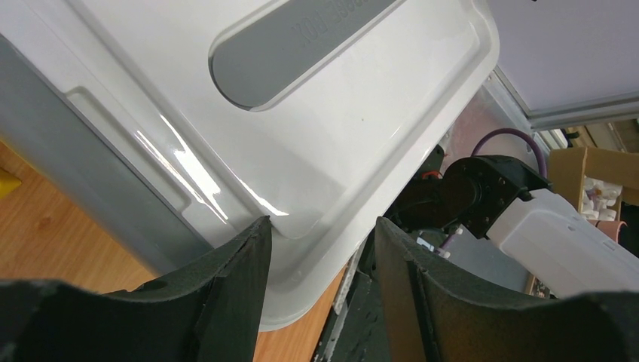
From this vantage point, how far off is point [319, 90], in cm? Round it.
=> 18
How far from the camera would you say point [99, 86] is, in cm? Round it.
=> 11
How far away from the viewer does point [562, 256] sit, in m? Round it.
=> 0.25
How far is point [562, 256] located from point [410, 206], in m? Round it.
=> 0.15
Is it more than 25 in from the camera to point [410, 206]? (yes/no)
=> no
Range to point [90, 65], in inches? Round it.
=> 5
